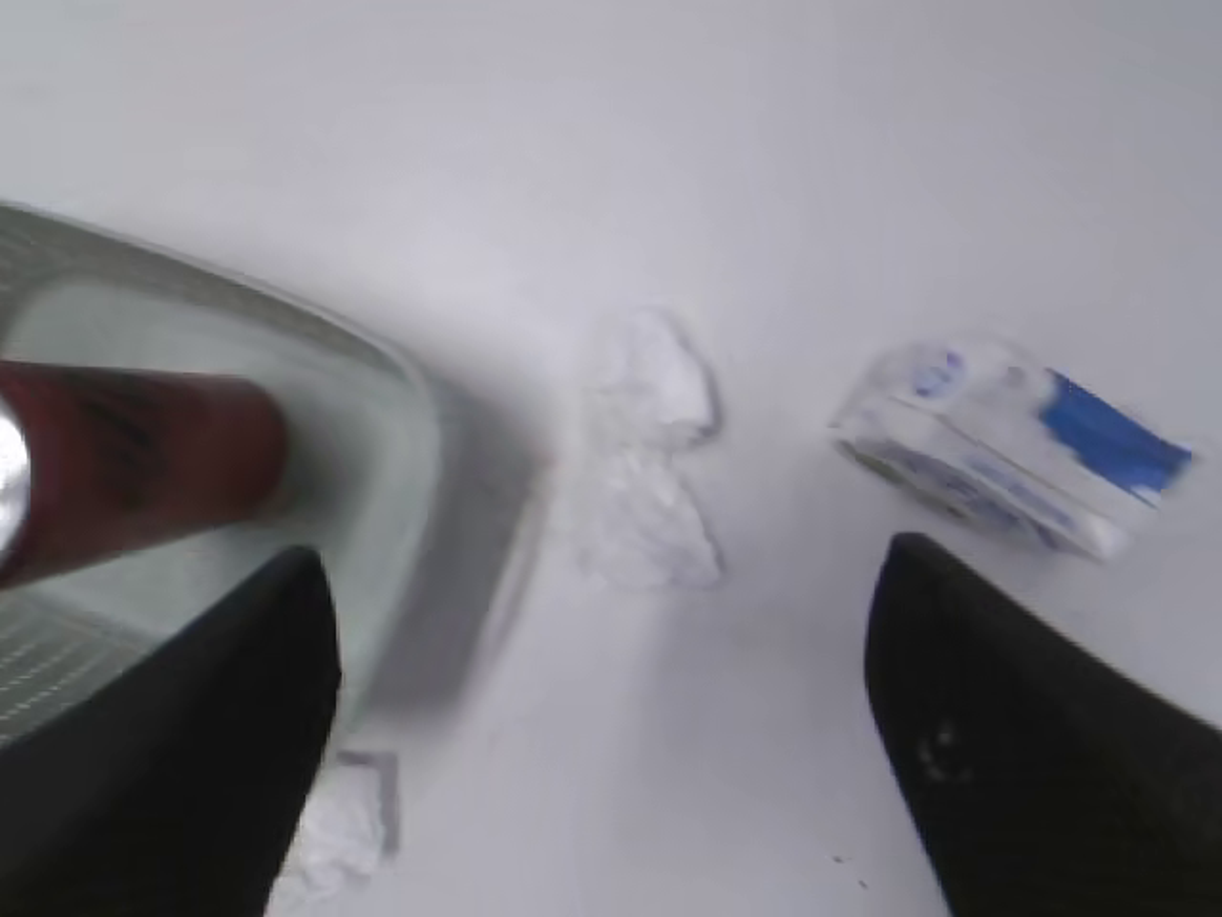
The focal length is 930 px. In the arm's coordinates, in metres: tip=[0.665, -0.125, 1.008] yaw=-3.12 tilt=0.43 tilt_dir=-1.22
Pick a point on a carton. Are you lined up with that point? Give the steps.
Carton: at (1012, 449)
Spot straight below the gripper: (682, 482)
Error right in the image ≈ 0.086 m
Error up in the image ≈ 0.016 m
Image right, in the arm's axes = (cos(yaw), sin(yaw)) = (cos(-3.12), sin(-3.12)) = (-1.000, -0.022)
Image up, in the arm's axes = (-sin(yaw), cos(yaw)) = (0.022, -1.000)
Move = error right · image right + error up · image up = 0.086 · (-1.000, -0.022) + 0.016 · (0.022, -1.000) = (-0.086, -0.018) m
Target = tip + move = (0.665, -0.125) + (-0.086, -0.018) = (0.579, -0.143) m
Length of the move = √((-0.086)² + (-0.018)²) = 0.088 m
Lined up (within 0.02 m)? 0.088 ≥ 0.02, so no
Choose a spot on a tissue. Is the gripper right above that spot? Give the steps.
Tissue: at (646, 459)
Spot straight below the gripper: (682, 482)
Error right in the image ≈ -0.013 m
Error up in the image ≈ 0.008 m
Image right, in the arm's axes = (cos(yaw), sin(yaw)) = (cos(-3.12), sin(-3.12)) = (-1.000, -0.022)
Image up, in the arm's axes = (-sin(yaw), cos(yaw)) = (0.022, -1.000)
Move = error right · image right + error up · image up = -0.013 · (-1.000, -0.022) + 0.008 · (0.022, -1.000) = (0.013, -0.008) m
Target = tip + move = (0.665, -0.125) + (0.013, -0.008) = (0.678, -0.133) m
Length of the move = √(0.013² + (-0.008)²) = 0.015 m
Lined up (within 0.02 m)? 0.015 < 0.02, so yes
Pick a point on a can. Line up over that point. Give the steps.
Can: at (134, 470)
Spot straight below the gripper: (682, 482)
Error right in the image ≈ -0.137 m
Error up in the image ≈ 0.011 m
Image right, in the arm's axes = (cos(yaw), sin(yaw)) = (cos(-3.12), sin(-3.12)) = (-1.000, -0.022)
Image up, in the arm's axes = (-sin(yaw), cos(yaw)) = (0.022, -1.000)
Move = error right · image right + error up · image up = -0.137 · (-1.000, -0.022) + 0.011 · (0.022, -1.000) = (0.137, -0.008) m
Target = tip + move = (0.665, -0.125) + (0.137, -0.008) = (0.802, -0.133) m
Length of the move = √(0.137² + (-0.008)²) = 0.137 m
Lined up before moving (within 0.02 m)? 0.137 ≥ 0.02, so no
